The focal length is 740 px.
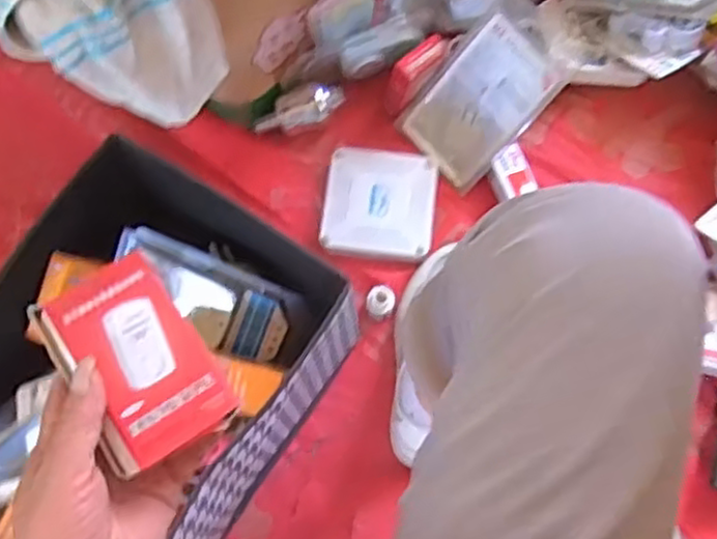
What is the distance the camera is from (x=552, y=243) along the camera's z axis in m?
0.36

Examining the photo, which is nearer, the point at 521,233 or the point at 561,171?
the point at 521,233

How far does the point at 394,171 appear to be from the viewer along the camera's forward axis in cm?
87.0

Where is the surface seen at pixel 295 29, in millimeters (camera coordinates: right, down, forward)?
(-70, -266, 819)

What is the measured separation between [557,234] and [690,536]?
0.55m

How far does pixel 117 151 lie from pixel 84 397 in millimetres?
407

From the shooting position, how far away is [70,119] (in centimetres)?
94.7

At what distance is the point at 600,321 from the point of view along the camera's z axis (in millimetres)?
348

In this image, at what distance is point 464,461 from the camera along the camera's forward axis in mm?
354

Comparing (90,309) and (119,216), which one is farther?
(119,216)

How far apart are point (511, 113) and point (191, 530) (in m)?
0.55

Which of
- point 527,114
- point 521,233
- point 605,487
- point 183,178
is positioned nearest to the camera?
point 605,487

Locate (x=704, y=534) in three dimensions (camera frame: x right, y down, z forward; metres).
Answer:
(0.354, 0.271, 0.756)

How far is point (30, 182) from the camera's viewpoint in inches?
37.01

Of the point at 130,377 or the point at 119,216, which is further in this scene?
the point at 119,216

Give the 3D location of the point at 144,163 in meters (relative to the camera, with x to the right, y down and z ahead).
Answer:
(-0.207, -0.103, 0.715)

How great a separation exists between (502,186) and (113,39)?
0.46 metres

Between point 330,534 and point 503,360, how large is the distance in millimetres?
456

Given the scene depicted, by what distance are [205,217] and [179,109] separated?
0.360 feet

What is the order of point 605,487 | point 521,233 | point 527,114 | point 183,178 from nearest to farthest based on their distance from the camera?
point 605,487, point 521,233, point 183,178, point 527,114

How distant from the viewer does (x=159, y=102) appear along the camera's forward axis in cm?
67.6

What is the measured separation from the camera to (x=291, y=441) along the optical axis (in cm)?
79.2

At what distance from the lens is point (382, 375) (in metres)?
0.80
